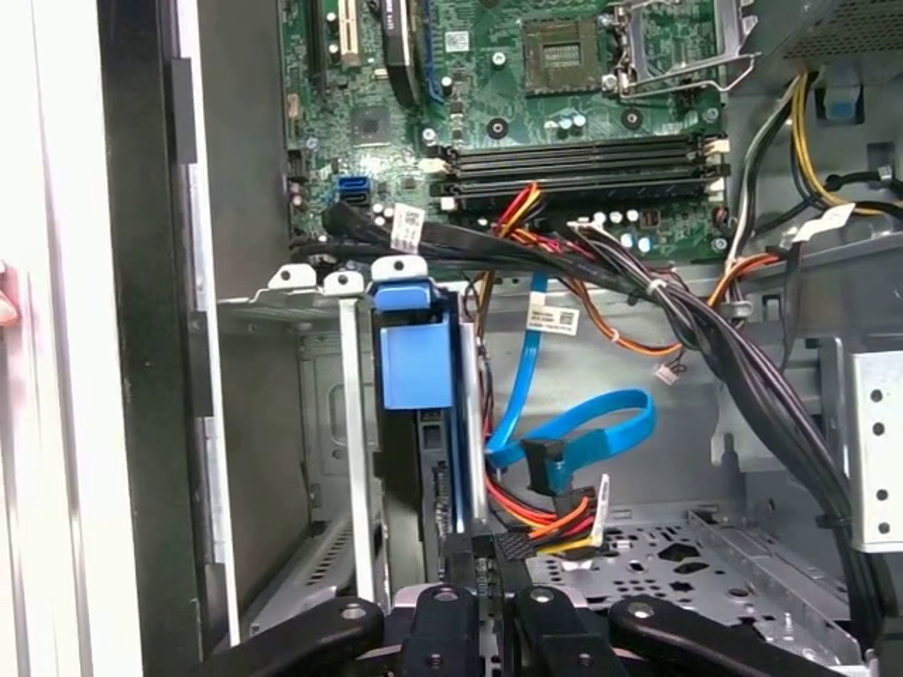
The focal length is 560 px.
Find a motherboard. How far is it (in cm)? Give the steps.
Location: (565, 71)
Endpoints: (287, 130), (723, 130)
Apparent span = 723 - 287 = 436 px
True span ≈ 24.4 cm
Distance from the camera = focal length · true span / apparent span = 560 · 24.4 / 436 = 31.3 cm
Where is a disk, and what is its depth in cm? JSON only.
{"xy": [416, 360], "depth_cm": 17.5}
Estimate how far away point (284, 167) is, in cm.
30.4
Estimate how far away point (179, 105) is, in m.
0.17
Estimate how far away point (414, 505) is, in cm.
18.1
